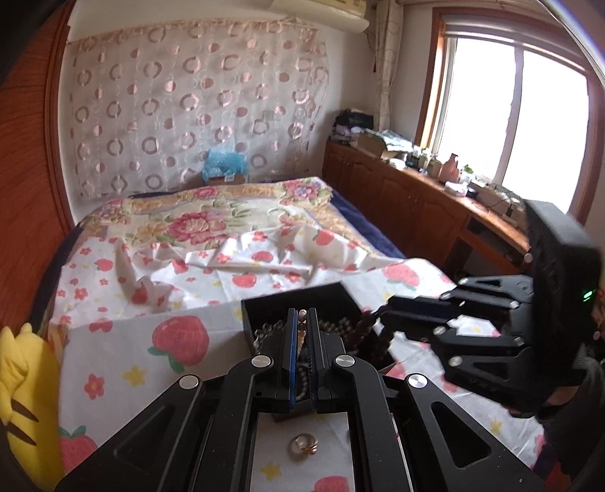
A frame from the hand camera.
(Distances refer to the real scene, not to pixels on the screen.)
Question: how far apart pixel x=431, y=190 and pixel x=263, y=96
Roughly is fine. Say it as you would aloud.
Answer: five feet

Question: the depth at pixel x=266, y=199? Roughly is fine. Say it as you would aloud.
Answer: four feet

Question: Work out how far pixel x=431, y=190 is from the camera's viewpoint. Roughly is fine. Say it as you would aloud.
Answer: four feet

